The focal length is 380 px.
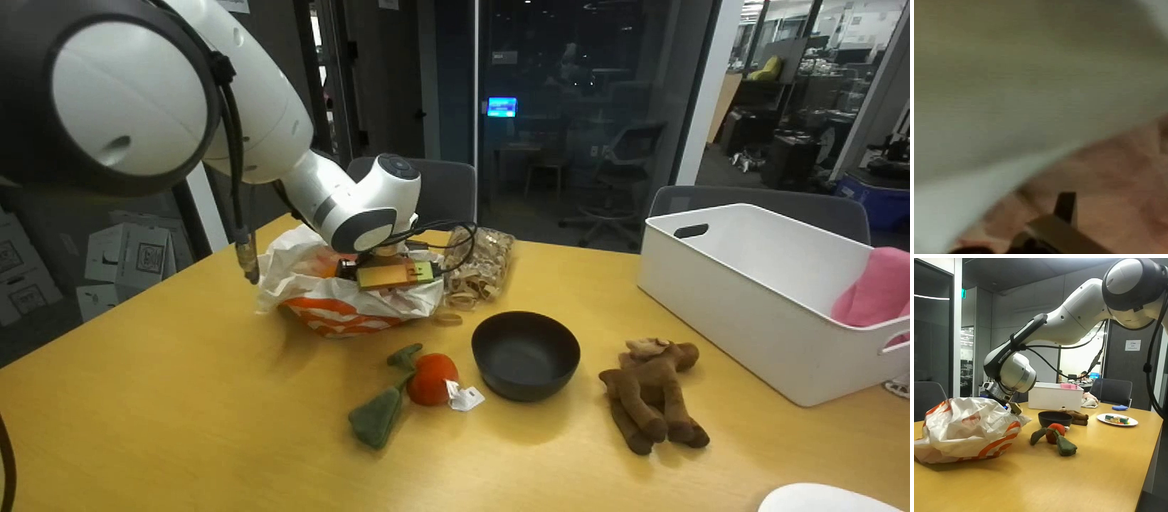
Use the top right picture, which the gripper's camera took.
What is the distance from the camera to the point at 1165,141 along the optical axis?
0.490 feet

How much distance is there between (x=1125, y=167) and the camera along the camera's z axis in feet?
0.519

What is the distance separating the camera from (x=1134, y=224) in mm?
181

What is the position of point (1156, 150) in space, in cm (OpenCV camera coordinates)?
(4.7, 0.9, 15.2)

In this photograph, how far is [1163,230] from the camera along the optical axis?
0.183 meters

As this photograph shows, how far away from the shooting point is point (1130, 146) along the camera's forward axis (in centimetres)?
15.1

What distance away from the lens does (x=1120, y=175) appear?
16.1 cm

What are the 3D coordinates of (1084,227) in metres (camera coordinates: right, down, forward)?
(0.021, 0.048, 0.180)

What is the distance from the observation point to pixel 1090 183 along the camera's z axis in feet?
0.540

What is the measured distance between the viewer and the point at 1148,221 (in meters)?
0.179

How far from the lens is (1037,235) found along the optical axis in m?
0.111

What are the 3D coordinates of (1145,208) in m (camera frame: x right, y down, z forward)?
(0.049, 0.038, 0.174)
